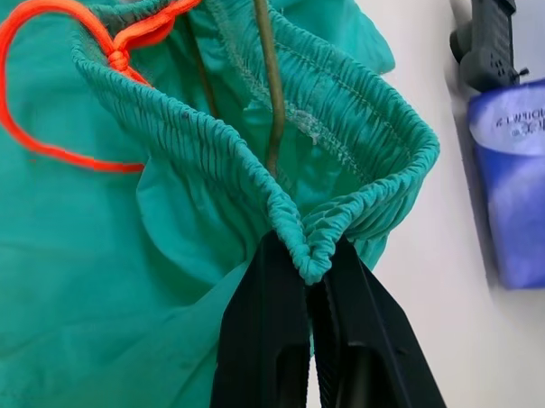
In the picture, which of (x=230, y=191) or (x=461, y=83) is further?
(x=461, y=83)

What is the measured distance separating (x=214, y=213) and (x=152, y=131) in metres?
0.036

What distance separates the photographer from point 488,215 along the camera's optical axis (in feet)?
1.398

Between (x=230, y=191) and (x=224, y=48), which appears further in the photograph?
(x=224, y=48)

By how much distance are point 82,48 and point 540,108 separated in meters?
0.473

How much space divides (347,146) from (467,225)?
381 mm

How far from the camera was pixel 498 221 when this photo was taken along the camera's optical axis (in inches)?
16.27

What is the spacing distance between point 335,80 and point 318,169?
0.031 meters

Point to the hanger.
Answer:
[274, 87]

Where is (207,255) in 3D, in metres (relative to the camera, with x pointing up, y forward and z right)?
(-0.019, 0.133, -0.024)

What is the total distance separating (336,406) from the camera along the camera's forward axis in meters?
0.066

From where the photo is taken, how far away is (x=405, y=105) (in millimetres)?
106

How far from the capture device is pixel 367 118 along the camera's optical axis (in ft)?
0.374

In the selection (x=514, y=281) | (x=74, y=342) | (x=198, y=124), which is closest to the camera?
(x=198, y=124)

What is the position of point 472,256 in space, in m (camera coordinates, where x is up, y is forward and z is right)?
(-0.062, 0.424, 0.238)

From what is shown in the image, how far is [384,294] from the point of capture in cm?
6.8

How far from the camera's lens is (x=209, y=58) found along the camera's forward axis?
0.162m

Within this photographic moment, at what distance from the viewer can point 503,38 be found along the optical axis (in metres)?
0.484
